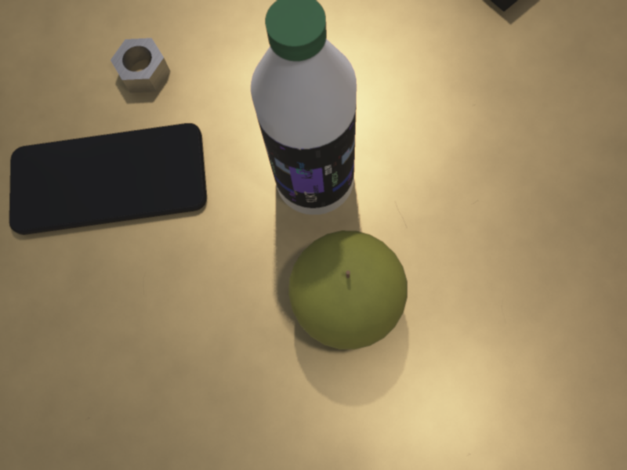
how far apart point (x=507, y=204) and the nut at (x=137, y=54)

Approximately 327 mm

the depth at point (x=507, y=204)?

Approximately 478 mm

does the nut at (x=137, y=54) exceed 800 mm in distance from the camera

No

how far away is the phone at (x=106, y=178) from the bottle at (x=306, y=108)

Approximately 222 mm

does the camera sit more than 900 mm from the phone at (x=106, y=178)

No

Depth estimate for the bottle at (x=306, y=108), please.

Approximately 340 mm

From where the camera stands, is point (x=161, y=53) or point (x=316, y=251) closer?

Point (x=316, y=251)

Does the camera see point (x=125, y=105) from a shorter distance than point (x=276, y=168)?

No

